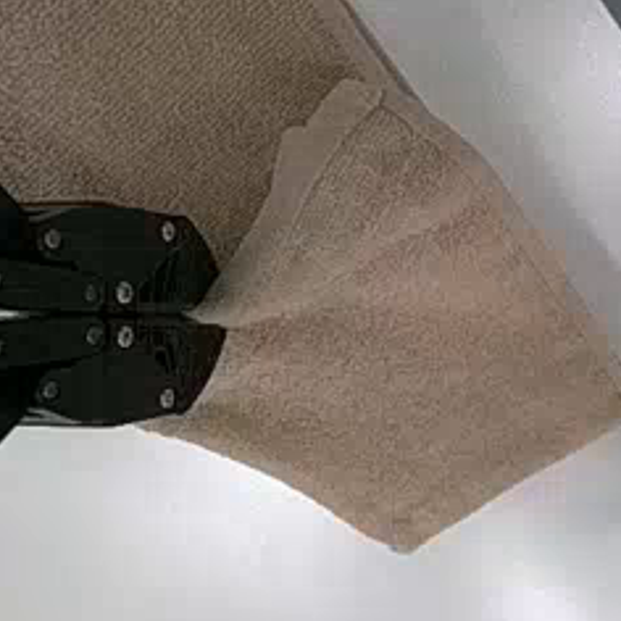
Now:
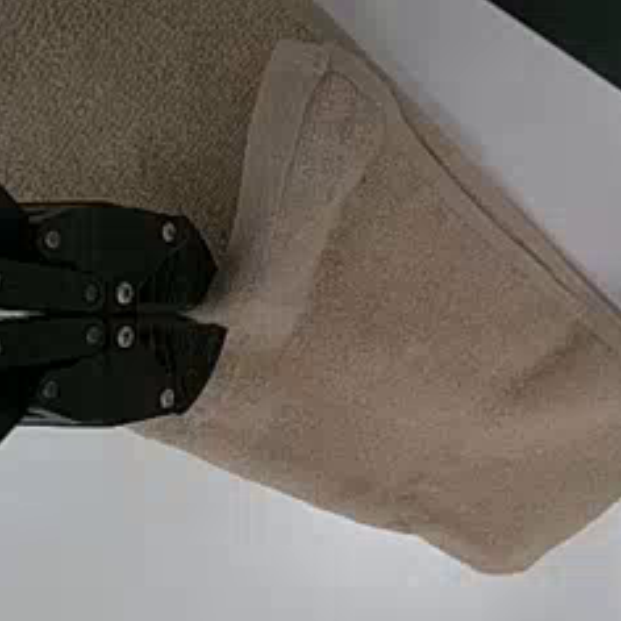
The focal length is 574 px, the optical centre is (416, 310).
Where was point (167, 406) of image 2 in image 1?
on the gripper
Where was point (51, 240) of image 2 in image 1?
on the gripper
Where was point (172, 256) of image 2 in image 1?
on the gripper
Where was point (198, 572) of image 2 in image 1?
out of view
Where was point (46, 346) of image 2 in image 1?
on the gripper
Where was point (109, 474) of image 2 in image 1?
out of view
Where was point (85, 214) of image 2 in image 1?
on the gripper
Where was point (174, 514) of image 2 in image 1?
out of view
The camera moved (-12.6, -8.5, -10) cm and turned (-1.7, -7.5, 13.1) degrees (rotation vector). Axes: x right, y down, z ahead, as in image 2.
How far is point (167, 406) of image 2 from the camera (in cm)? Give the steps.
In image 1: it moves with the camera, so can't triangulate
Depth ≈ 17.2 cm
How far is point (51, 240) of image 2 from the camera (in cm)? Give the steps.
In image 1: it moves with the camera, so can't triangulate
Depth ≈ 13.5 cm
